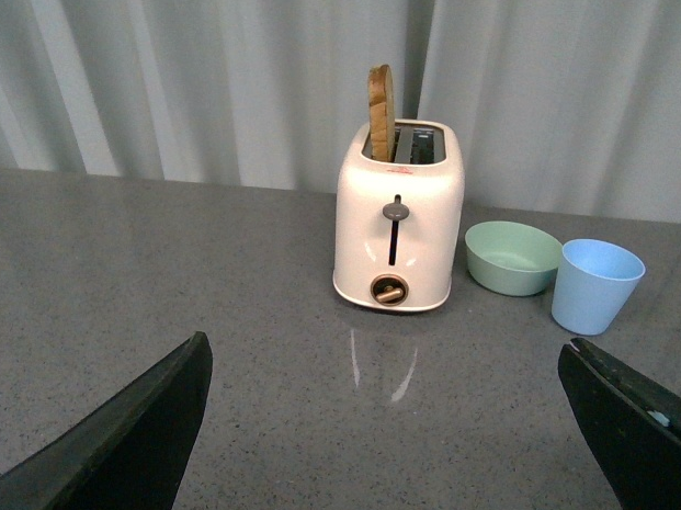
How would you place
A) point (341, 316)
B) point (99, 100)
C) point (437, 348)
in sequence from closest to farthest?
1. point (437, 348)
2. point (341, 316)
3. point (99, 100)

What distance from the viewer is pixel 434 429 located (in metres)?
0.359

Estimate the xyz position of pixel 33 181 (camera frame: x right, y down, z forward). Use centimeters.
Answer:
(-57.4, -13.7, 81.5)

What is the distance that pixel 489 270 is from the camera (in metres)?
0.505

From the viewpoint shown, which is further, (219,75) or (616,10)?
(219,75)

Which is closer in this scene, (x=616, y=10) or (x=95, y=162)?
(x=616, y=10)

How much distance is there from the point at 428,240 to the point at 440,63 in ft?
1.090

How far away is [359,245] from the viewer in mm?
438

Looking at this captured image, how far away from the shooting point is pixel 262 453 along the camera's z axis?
13.33 inches

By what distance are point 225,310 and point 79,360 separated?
147 mm

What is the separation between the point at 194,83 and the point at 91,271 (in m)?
0.352

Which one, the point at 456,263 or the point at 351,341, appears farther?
the point at 456,263

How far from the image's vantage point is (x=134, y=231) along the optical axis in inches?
25.41

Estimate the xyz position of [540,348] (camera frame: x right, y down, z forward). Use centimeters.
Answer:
(20.4, 9.5, 44.4)

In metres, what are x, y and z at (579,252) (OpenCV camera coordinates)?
(0.263, -0.002, 0.477)

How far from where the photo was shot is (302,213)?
0.706 m

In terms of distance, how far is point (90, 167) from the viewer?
0.829m

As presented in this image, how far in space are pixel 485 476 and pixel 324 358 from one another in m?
0.175

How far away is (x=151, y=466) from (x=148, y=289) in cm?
49.0

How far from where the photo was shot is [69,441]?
66mm

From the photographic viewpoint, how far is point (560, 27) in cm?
57.5

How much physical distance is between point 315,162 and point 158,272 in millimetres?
333

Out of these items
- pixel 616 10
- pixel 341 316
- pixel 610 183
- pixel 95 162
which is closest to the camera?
pixel 341 316
